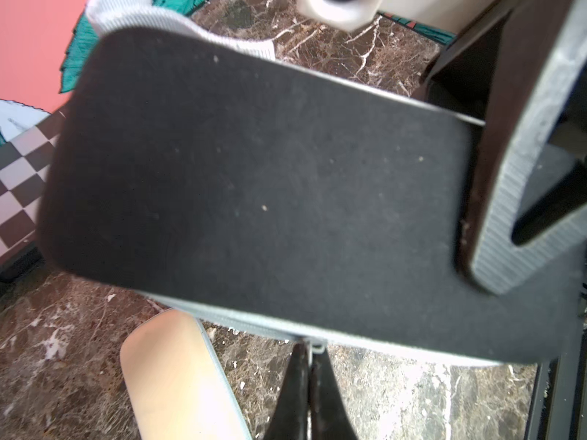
How far does pixel [31, 93] sit from pixel [284, 184]?
a) 27.3 cm
b) 52.6 cm
c) 101.2 cm
b
Of pixel [284, 184] and pixel [397, 73], which lies nearer to the camera?
a) pixel [284, 184]
b) pixel [397, 73]
a
I'd like the distance from the camera to pixel [517, 147].
a) 3.7 cm
b) 12.0 cm
c) 2.1 cm
d) 6.7 cm
d
